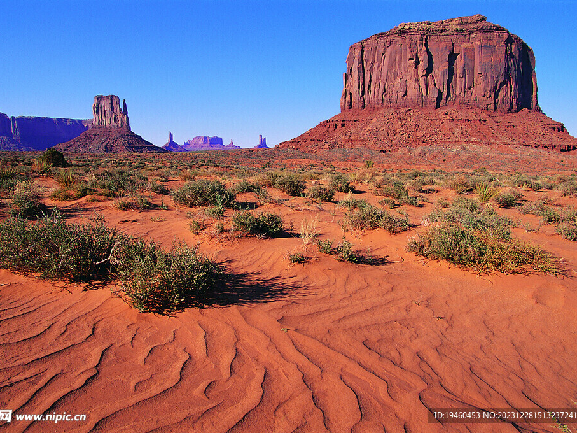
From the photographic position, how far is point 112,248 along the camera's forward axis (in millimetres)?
3335

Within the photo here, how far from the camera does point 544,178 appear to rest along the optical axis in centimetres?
1751

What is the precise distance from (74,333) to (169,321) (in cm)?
82

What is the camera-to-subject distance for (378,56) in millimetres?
68907

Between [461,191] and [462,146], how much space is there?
4111 centimetres

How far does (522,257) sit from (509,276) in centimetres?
39

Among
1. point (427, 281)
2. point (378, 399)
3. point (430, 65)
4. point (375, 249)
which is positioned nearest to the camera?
point (378, 399)

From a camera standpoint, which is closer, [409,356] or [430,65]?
[409,356]

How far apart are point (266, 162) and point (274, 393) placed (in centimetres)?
4017

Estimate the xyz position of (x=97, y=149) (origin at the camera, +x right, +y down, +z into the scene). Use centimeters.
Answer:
(-4628, -1616, 7114)

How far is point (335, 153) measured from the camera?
4892 centimetres

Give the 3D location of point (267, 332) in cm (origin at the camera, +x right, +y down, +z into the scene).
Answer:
(-21, 113, 293)

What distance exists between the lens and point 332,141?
59911 mm

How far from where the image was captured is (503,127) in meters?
55.7

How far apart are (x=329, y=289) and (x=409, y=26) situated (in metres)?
81.4

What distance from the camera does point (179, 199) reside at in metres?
8.16

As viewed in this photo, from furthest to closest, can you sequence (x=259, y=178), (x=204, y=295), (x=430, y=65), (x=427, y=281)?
(x=430, y=65) > (x=259, y=178) > (x=427, y=281) > (x=204, y=295)

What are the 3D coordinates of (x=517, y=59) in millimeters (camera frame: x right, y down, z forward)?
(47027, -32295, 64164)

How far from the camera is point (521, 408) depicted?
2329 mm

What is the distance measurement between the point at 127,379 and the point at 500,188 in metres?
13.9

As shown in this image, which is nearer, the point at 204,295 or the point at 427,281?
the point at 204,295

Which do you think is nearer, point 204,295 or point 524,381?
point 524,381

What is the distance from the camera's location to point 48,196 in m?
8.52
